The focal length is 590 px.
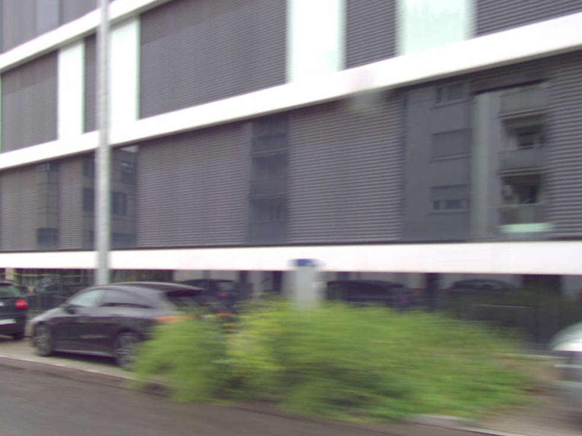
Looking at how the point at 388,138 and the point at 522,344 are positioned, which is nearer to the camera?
the point at 522,344

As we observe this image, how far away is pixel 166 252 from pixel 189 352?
325 inches

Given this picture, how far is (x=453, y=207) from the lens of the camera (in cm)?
1145

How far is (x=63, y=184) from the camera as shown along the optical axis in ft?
62.6

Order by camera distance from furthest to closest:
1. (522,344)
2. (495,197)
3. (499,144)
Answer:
(499,144) → (495,197) → (522,344)

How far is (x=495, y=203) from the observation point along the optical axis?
36.7 ft

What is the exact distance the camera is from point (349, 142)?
13.0 metres

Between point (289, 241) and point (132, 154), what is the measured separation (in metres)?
6.22

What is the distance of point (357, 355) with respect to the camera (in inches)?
256

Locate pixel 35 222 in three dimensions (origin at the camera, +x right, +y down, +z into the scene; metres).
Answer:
(-8.94, 0.13, 19.97)

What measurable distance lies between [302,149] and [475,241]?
4.44 metres

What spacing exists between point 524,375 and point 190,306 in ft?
13.9

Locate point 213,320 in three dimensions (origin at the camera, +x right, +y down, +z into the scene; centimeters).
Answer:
(-106, 136, 792)

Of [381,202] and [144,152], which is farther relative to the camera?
[144,152]

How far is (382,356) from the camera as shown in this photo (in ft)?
22.1

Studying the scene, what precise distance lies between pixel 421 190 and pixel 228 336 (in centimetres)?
552

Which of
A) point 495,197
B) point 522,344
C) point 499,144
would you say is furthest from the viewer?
point 499,144

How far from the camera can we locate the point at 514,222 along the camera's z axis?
11.2 m

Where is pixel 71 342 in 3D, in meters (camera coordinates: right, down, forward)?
(-4.10, 2.25, 10.53)

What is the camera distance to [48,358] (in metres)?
10.6

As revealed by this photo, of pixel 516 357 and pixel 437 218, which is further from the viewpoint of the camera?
pixel 437 218

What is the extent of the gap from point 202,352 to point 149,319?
2164 millimetres

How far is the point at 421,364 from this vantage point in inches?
274
